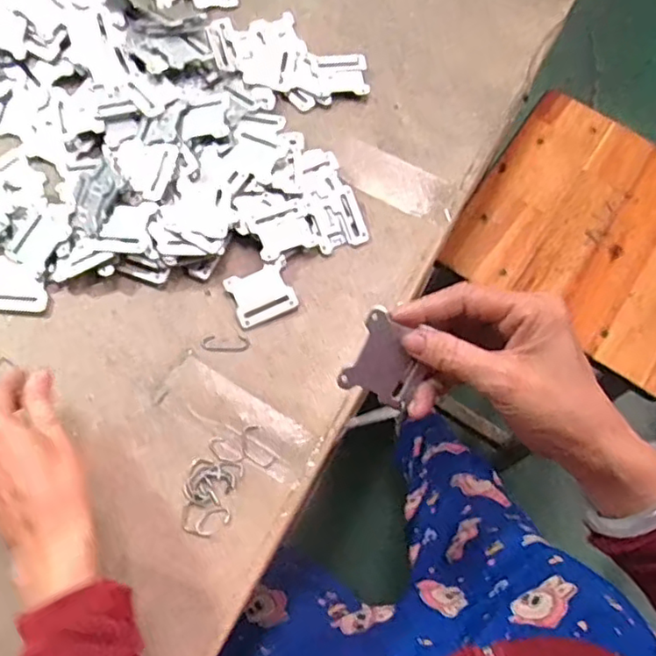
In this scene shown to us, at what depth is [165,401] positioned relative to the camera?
478 millimetres

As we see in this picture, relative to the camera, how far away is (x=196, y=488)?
457mm

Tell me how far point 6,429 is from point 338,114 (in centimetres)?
38.4

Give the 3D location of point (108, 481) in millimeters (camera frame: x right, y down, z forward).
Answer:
(-162, 114, 456)

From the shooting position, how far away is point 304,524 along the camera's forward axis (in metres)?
1.122

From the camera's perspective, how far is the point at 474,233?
2.356 feet

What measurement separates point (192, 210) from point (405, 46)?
0.886 feet

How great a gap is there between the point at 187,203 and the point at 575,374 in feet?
1.088

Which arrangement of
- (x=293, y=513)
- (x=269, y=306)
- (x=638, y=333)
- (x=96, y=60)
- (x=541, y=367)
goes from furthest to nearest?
(x=638, y=333) > (x=96, y=60) > (x=269, y=306) > (x=293, y=513) > (x=541, y=367)

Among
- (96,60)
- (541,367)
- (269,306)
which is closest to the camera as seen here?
(541,367)

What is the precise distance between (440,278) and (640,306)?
230 millimetres

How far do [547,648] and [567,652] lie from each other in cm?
1.5

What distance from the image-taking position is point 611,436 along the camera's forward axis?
313 mm

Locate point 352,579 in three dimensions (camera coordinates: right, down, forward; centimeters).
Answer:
(4.5, 45.4, 111.8)

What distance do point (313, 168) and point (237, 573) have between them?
13.01 inches

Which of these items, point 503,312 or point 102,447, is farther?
point 102,447

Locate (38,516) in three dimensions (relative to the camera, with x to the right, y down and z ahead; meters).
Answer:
(-0.167, 0.109, 0.357)

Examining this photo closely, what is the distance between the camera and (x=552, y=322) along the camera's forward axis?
12.19 inches

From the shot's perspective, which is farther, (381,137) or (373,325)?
(381,137)

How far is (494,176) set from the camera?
741mm

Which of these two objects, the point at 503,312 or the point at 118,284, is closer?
the point at 503,312

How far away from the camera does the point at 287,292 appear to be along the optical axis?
503mm

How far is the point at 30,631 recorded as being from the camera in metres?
0.337
